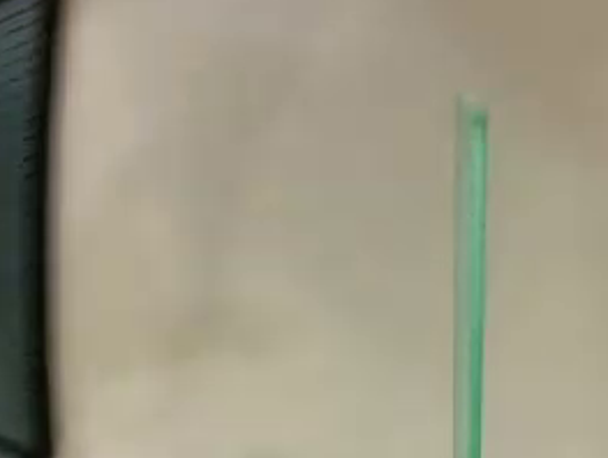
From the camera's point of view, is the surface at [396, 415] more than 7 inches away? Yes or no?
Yes.
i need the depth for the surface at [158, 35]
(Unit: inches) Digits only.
25.0
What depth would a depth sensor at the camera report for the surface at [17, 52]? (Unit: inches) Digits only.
29.9
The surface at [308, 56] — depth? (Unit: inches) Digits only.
20.4
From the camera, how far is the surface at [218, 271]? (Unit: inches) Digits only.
22.6
